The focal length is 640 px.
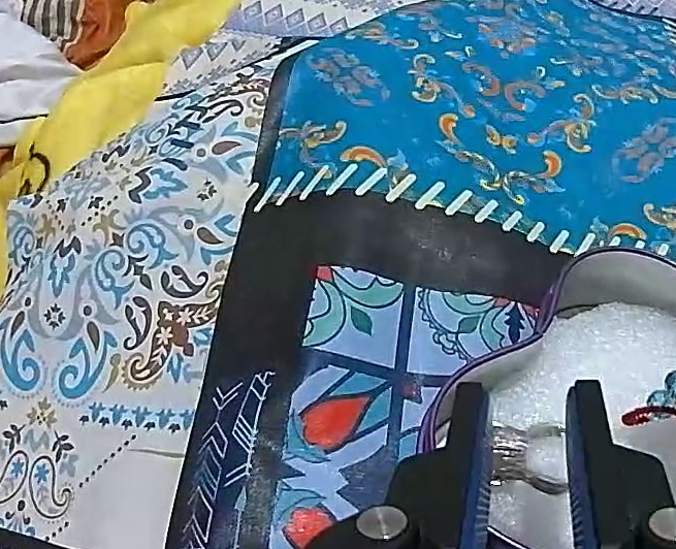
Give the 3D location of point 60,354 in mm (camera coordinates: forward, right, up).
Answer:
(215, -103, -29)

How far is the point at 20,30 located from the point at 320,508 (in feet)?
2.35

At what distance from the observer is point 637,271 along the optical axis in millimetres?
167

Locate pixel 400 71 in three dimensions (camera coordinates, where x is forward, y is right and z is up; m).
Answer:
(0.245, 0.023, 0.081)

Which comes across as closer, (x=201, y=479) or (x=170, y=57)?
(x=201, y=479)

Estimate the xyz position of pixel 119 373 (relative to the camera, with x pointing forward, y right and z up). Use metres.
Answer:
(0.207, -0.076, -0.033)

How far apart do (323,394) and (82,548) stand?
9.3 cm

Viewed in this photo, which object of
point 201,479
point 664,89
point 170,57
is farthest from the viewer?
point 170,57

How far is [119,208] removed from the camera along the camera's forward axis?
22.4 centimetres

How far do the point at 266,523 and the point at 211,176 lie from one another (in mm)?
126

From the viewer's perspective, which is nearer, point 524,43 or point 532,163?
point 532,163

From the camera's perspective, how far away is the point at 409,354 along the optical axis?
0.18 metres

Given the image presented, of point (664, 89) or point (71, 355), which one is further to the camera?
point (664, 89)

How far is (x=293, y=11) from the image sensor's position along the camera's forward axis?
454mm

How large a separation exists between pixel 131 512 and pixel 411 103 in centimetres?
17.3

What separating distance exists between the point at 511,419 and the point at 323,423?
0.05 m

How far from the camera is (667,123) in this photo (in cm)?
24.2

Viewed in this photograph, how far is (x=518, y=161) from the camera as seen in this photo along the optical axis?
23.4cm

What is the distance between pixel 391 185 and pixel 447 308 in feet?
0.15

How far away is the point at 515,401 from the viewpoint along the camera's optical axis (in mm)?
153

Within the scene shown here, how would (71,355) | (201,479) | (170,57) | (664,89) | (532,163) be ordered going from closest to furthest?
(201,479) < (71,355) < (532,163) < (664,89) < (170,57)

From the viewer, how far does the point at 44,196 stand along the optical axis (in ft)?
0.78

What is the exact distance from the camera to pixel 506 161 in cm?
23.2
